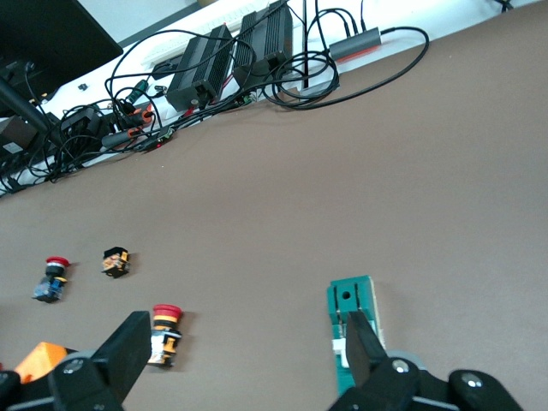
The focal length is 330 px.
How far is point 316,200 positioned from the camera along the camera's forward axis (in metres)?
0.478

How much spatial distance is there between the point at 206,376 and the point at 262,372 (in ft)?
0.246

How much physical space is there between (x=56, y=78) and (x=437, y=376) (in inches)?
39.30

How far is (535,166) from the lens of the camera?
374mm

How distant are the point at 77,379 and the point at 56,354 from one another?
0.451m

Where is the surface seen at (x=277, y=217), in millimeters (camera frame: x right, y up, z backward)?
(2, -13, -491)

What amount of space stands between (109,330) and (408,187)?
1.589 ft

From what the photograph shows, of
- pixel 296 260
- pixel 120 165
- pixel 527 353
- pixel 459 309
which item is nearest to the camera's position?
pixel 527 353

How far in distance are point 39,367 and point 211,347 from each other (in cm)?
23.1

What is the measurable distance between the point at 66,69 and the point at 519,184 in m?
0.952

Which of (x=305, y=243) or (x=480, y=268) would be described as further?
(x=305, y=243)

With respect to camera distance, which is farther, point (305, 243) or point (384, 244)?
point (305, 243)

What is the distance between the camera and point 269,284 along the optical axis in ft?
1.425

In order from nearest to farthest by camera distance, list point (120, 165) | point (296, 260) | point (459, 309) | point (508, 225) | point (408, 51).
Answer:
1. point (459, 309)
2. point (508, 225)
3. point (296, 260)
4. point (408, 51)
5. point (120, 165)

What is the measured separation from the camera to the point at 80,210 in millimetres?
741

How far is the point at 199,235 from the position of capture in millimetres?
540

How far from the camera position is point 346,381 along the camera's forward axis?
0.307 meters

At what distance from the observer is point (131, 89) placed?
2.982 ft

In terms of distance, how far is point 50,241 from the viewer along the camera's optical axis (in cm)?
72.0

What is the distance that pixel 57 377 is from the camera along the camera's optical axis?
10.1 cm

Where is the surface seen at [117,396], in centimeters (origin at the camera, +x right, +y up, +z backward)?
(-5.7, -6.8, -11.9)

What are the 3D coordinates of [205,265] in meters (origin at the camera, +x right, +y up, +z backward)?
(-0.107, -0.085, -0.498)

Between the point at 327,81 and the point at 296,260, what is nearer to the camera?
the point at 296,260
